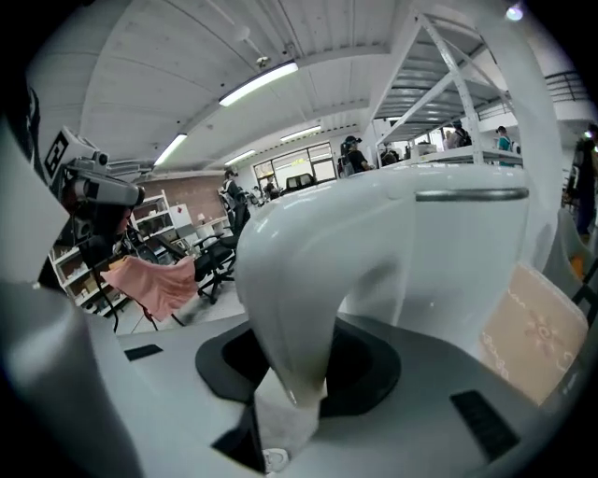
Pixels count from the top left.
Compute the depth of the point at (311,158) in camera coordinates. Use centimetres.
About 499.8 cm.
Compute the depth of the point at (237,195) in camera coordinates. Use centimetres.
About 200.4 cm.
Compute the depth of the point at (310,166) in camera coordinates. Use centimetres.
About 512.0 cm.
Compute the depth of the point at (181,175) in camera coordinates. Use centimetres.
About 359.4 cm.
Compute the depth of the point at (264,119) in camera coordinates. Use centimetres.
About 277.4 cm.
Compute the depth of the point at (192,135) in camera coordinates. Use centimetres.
About 235.8 cm.
